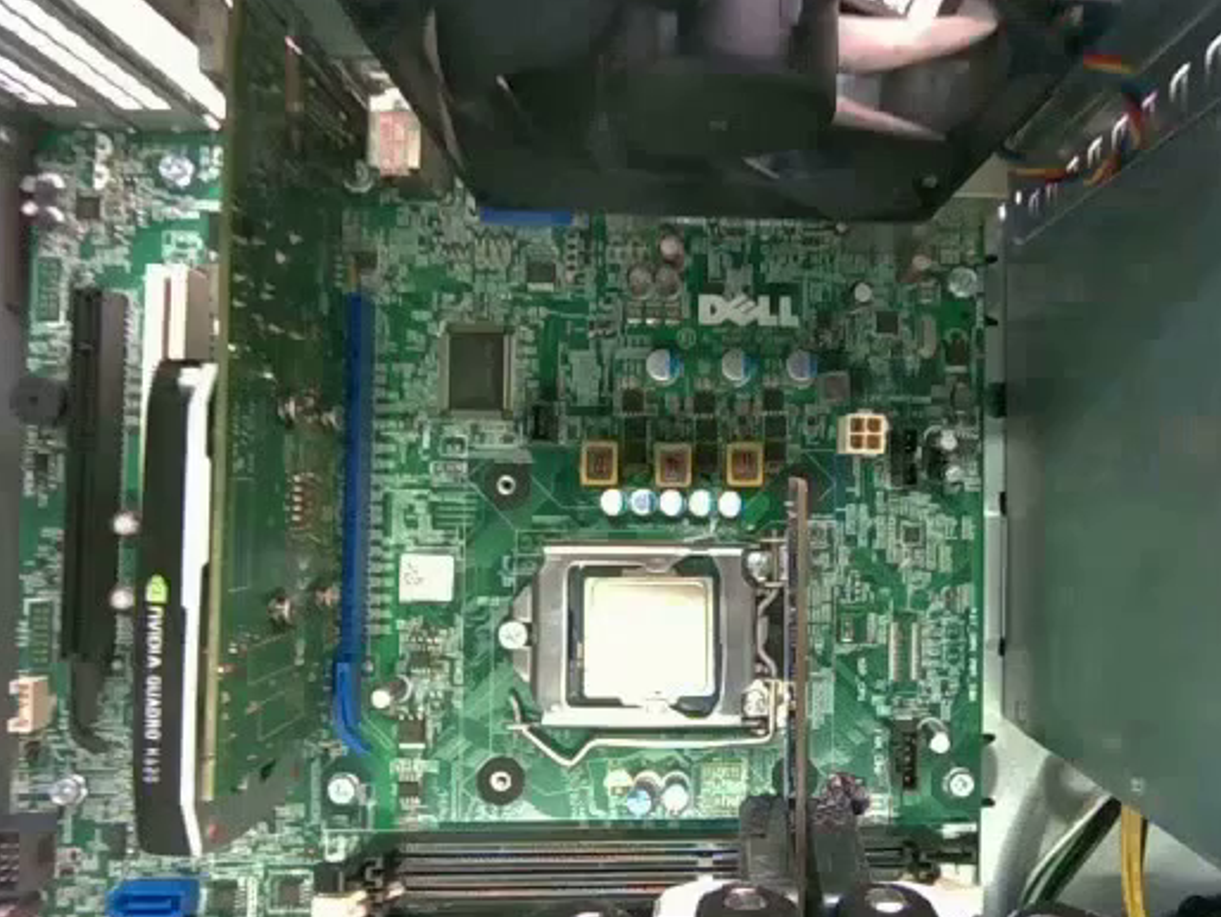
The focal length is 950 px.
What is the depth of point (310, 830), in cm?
23.6
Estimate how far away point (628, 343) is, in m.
0.247
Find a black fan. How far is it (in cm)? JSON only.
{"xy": [616, 48], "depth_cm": 13.0}
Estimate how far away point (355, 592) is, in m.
0.230
